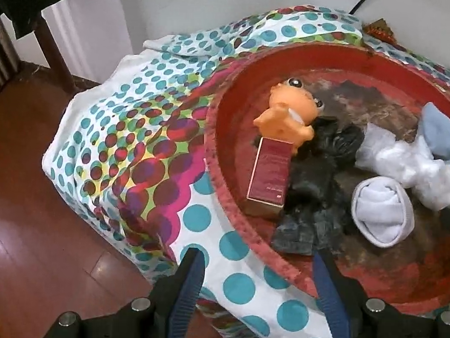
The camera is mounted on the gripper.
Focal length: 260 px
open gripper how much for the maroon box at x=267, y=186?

2.8 cm.

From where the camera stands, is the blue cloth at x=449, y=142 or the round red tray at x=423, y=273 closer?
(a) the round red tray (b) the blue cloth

a

